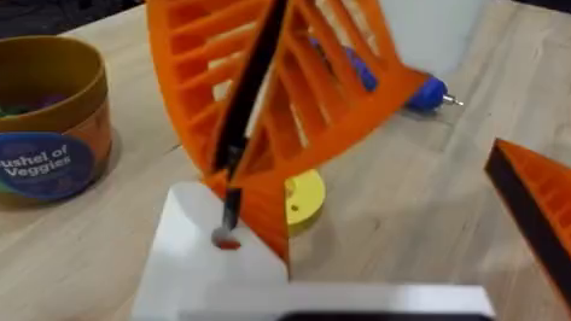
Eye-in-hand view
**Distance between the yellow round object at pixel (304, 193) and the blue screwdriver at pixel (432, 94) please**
216 mm

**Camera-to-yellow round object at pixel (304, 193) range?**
383 mm

